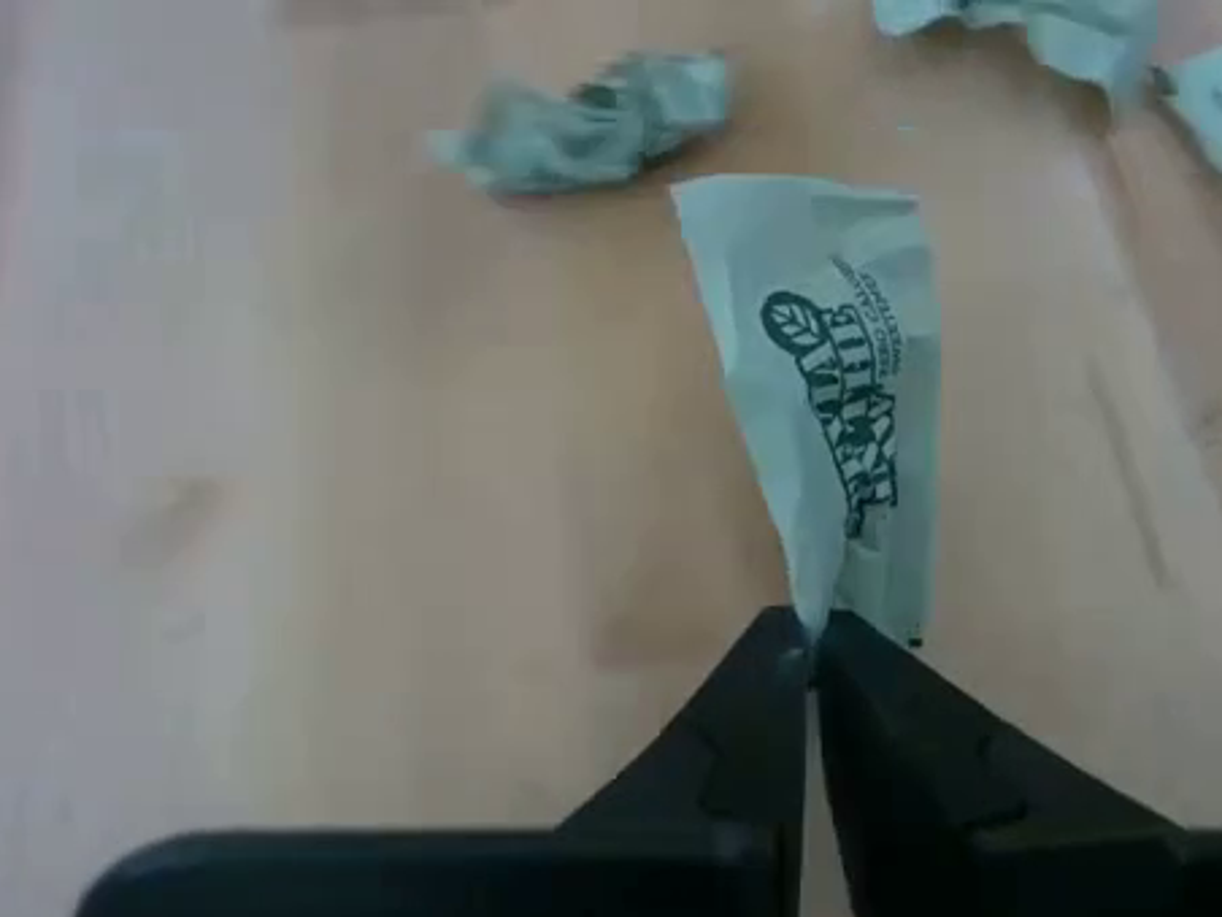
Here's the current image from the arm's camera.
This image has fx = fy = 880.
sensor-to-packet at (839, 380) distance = 11 cm
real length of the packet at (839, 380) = 6 cm
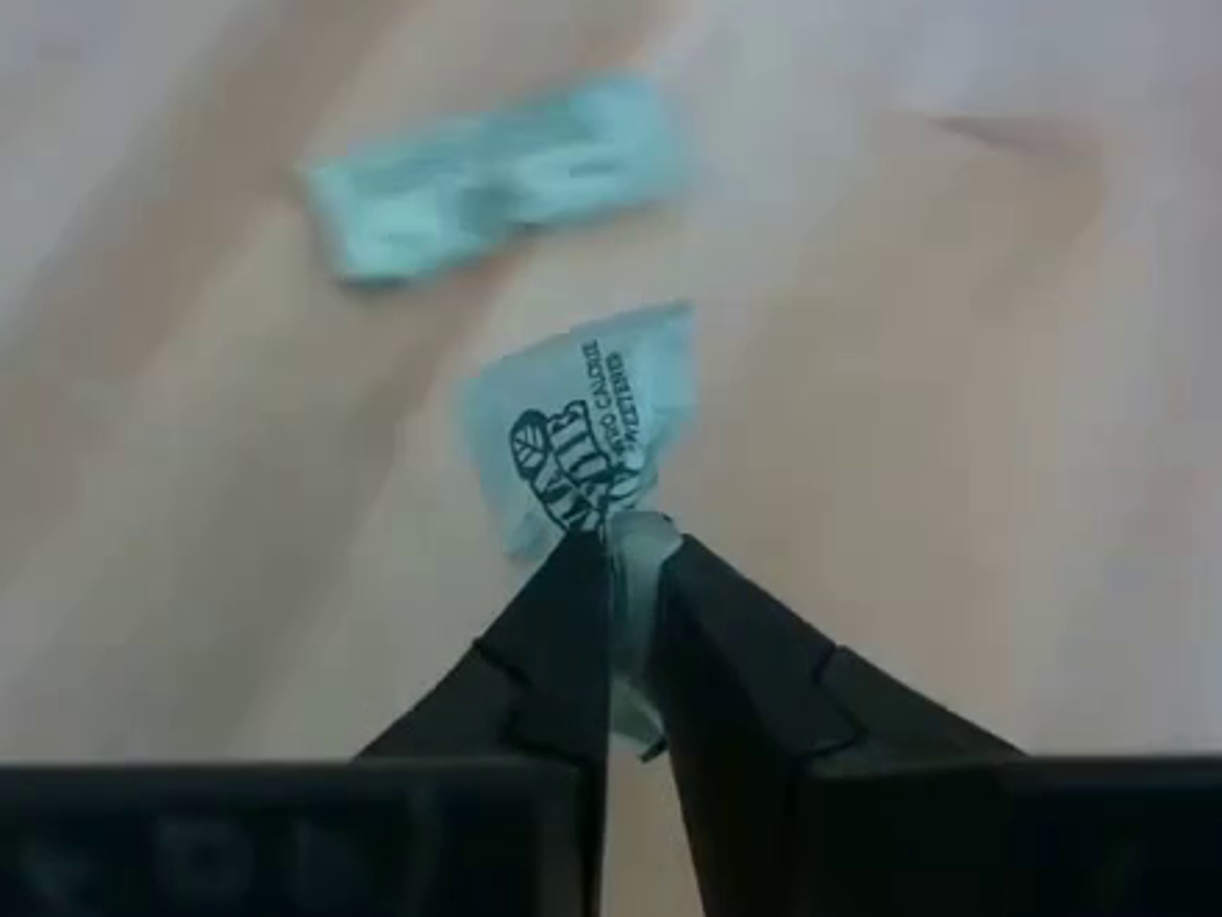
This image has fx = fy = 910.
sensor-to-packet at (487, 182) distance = 15 cm
